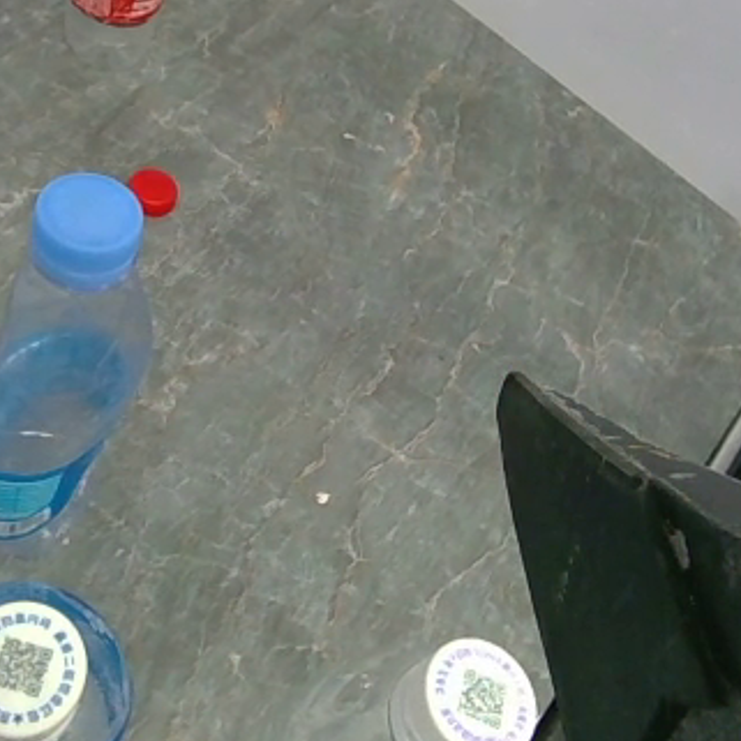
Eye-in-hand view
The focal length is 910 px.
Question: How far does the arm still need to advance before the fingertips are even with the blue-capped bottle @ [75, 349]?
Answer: Close to 9.0 centimetres.

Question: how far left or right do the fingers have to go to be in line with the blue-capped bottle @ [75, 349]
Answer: From here, 5.4 centimetres to the left.

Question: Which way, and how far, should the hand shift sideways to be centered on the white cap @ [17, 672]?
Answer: About 4.9 centimetres to the left, I think.

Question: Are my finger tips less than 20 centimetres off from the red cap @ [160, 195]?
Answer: Nope.

